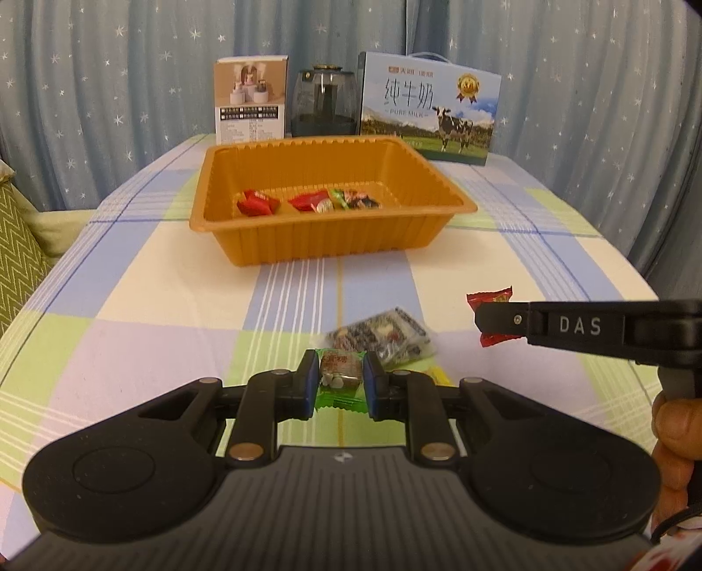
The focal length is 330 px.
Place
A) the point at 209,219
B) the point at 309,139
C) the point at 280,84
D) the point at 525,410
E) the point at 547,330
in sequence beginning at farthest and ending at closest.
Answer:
the point at 280,84, the point at 309,139, the point at 209,219, the point at 547,330, the point at 525,410

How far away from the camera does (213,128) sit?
0.751 metres

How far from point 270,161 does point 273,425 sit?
40.1 centimetres

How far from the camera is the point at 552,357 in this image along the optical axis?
0.240 m

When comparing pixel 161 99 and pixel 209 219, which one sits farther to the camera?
pixel 161 99

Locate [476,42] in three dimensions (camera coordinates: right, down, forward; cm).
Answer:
(33.6, -59.3, 61.6)

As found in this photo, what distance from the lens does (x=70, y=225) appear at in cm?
72.2

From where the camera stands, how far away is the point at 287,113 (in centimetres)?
57.5

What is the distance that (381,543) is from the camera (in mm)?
37

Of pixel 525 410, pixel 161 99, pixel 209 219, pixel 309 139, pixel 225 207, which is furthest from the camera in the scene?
pixel 161 99

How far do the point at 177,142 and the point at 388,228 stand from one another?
2.478 feet

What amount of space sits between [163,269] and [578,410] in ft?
1.313

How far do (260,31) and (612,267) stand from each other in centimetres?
85.9

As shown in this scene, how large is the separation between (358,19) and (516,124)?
506 mm

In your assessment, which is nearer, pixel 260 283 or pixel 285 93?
pixel 260 283

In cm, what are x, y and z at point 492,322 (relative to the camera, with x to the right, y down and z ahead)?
(8.7, 2.5, 17.4)

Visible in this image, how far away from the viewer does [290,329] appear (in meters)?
0.254

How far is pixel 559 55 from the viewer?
594 millimetres

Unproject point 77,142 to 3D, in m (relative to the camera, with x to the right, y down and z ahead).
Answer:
(-0.848, -0.431, 0.720)

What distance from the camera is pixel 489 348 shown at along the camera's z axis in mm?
250

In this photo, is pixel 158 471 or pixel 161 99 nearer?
pixel 158 471

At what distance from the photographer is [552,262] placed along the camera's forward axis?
35.8 cm

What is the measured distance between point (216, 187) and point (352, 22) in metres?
0.572
